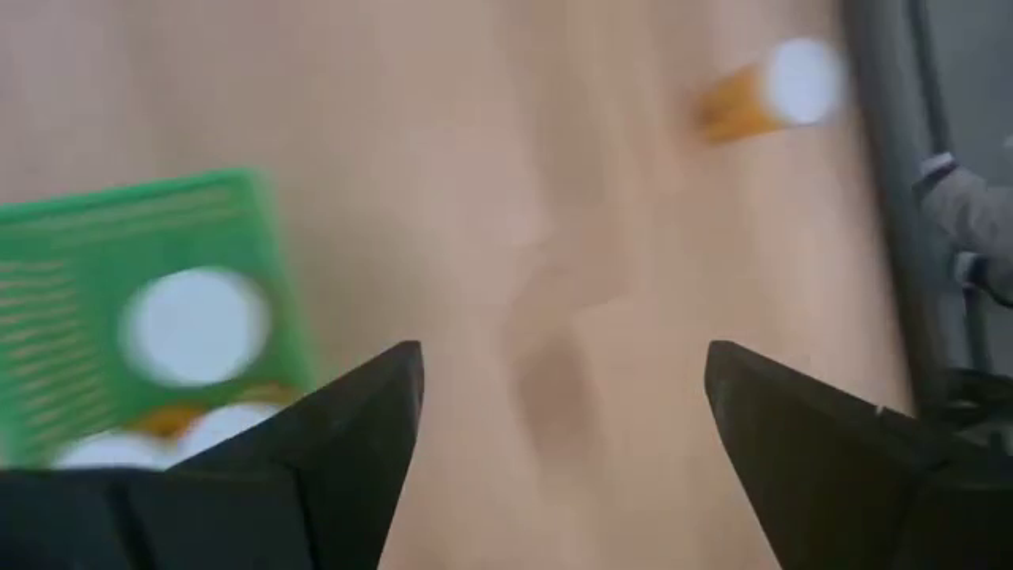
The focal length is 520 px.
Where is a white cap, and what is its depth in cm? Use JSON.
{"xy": [803, 73], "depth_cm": 26.9}
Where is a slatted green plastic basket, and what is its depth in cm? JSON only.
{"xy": [92, 244], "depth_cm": 24.1}
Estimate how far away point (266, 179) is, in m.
0.263
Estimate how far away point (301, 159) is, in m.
0.267
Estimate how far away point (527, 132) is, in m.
0.298
